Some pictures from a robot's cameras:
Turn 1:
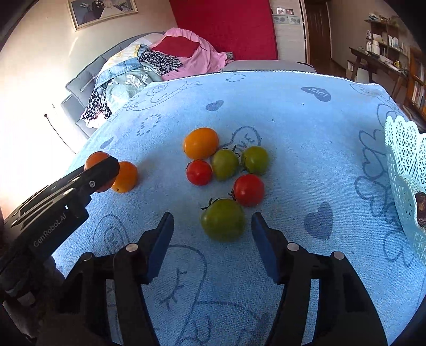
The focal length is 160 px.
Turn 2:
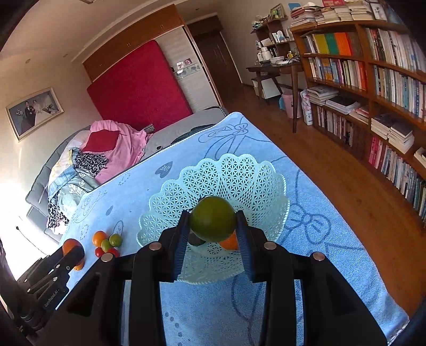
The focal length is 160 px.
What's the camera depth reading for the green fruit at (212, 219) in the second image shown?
It's 108 mm away.
